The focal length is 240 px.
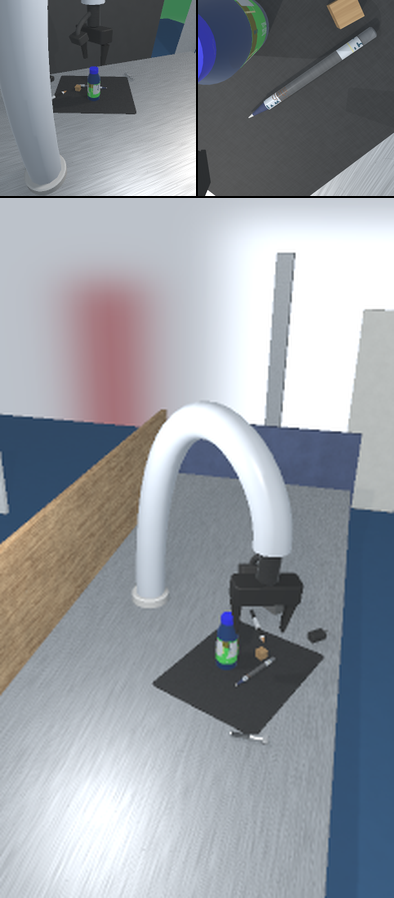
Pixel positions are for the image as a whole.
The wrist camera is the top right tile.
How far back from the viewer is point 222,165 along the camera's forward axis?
0.232 meters

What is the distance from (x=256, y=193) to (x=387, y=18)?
19.7 centimetres

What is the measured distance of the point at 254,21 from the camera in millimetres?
130

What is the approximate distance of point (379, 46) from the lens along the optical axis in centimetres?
19.1

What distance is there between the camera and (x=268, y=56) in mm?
195

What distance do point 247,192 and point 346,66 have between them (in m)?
0.156

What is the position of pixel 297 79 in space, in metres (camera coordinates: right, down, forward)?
(0.001, -0.015, 0.195)

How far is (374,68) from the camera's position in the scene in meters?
0.198

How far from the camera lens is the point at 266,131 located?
0.219 metres

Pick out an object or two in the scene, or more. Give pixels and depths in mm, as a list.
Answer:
- cube (345, 12): 166 mm
- pen (317, 70): 190 mm

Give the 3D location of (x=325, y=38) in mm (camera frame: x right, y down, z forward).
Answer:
(23, -46, 190)

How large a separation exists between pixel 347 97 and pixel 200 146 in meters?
0.141

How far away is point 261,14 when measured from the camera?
161 millimetres

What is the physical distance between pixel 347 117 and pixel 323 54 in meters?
0.058

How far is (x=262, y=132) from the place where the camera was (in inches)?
8.62
